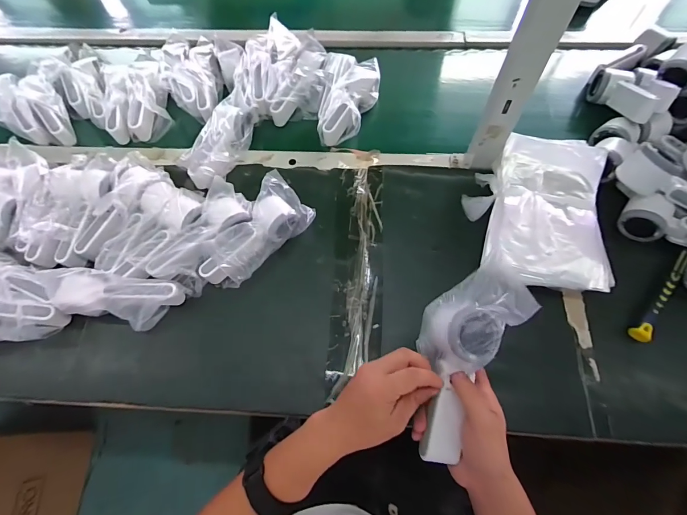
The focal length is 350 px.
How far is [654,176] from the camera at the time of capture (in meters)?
0.502

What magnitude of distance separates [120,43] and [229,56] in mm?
303

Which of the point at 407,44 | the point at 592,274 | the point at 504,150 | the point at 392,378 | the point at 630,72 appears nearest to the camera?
the point at 392,378

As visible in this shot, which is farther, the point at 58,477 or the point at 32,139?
the point at 58,477

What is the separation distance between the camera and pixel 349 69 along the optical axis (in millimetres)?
660

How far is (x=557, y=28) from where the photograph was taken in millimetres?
385

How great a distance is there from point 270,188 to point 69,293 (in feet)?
1.030

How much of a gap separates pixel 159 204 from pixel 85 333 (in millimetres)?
220

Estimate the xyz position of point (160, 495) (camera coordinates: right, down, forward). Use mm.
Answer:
(-554, 722, 1076)

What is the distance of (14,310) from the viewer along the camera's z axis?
1.617 ft

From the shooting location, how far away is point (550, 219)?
19.51 inches

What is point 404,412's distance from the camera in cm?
36.4

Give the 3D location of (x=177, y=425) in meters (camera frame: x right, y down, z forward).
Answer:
(-0.530, 0.538, 1.133)

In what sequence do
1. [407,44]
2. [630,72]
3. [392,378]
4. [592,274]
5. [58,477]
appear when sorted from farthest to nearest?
[58,477], [407,44], [630,72], [592,274], [392,378]

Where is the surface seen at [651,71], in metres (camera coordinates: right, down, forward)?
(0.536, -0.323, 0.616)

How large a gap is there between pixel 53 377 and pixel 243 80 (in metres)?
0.584

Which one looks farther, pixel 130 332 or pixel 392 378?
pixel 130 332

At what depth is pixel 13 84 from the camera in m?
0.663

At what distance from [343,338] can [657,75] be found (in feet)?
2.254

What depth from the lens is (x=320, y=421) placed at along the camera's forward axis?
1.227 feet

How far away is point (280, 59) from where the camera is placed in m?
0.670

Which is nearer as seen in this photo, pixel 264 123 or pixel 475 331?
pixel 475 331

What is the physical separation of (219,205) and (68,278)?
227 mm
